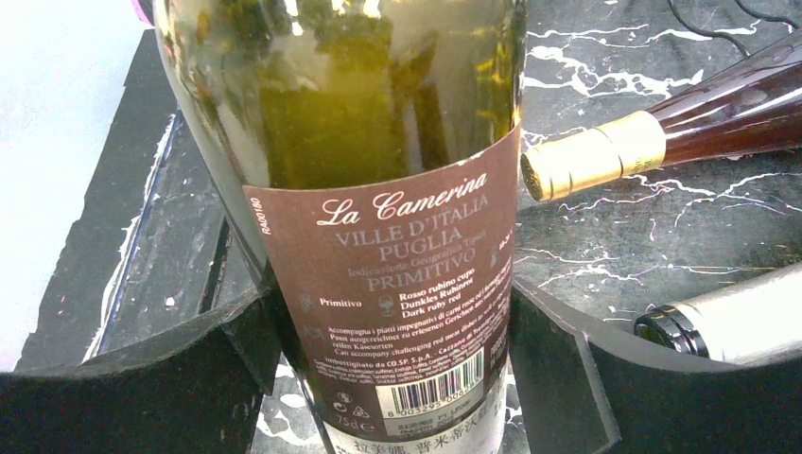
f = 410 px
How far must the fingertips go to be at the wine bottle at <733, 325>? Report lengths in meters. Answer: 0.122 metres
